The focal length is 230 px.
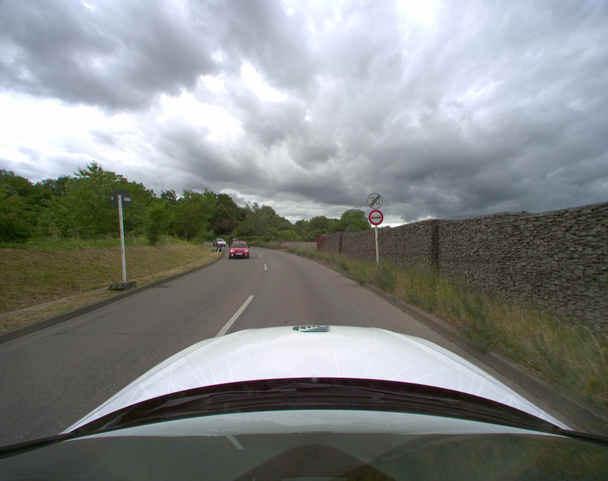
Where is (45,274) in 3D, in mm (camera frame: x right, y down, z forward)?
(-7736, 1039, 6702)

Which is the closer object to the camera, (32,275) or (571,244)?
(571,244)

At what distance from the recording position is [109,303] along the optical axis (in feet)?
19.7

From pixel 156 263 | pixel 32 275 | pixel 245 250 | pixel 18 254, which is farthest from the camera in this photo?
pixel 245 250

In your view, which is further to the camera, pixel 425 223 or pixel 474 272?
pixel 425 223

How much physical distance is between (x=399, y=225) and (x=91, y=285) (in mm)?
10580

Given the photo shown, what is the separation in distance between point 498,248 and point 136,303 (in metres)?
8.62

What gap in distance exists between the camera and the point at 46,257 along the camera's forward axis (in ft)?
24.6

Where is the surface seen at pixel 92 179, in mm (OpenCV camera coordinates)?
(-11938, -3264, 12574)

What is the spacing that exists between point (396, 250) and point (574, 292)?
17.8 ft

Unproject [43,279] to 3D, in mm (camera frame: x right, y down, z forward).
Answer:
(-7579, 1143, 6524)

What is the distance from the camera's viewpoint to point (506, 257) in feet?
14.1

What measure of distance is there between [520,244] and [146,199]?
6189 centimetres

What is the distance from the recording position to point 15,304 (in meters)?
5.31

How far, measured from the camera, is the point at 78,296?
6117 mm

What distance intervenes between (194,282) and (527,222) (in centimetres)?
974

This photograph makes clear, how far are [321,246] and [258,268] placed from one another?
8844mm

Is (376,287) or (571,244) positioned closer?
(571,244)

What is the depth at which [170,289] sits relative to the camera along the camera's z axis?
7.72 meters

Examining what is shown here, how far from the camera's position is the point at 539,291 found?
145 inches

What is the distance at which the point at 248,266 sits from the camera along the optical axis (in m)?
13.9

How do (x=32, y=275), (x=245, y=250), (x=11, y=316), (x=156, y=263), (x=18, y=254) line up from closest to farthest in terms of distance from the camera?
(x=11, y=316)
(x=32, y=275)
(x=18, y=254)
(x=156, y=263)
(x=245, y=250)

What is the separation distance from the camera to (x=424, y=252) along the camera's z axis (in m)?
6.88
